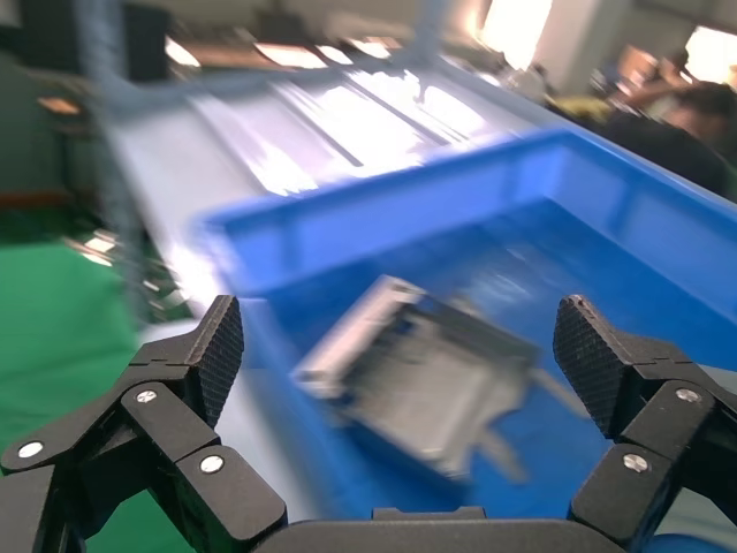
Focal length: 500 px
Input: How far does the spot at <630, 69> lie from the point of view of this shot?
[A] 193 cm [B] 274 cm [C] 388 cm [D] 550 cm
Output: [C]
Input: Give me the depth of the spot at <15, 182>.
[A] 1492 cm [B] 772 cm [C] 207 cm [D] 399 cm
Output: [C]
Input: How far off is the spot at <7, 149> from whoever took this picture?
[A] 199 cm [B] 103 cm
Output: [A]
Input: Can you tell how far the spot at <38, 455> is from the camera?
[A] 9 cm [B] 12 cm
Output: [A]
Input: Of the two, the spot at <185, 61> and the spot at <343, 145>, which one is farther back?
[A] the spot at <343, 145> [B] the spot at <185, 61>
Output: [B]
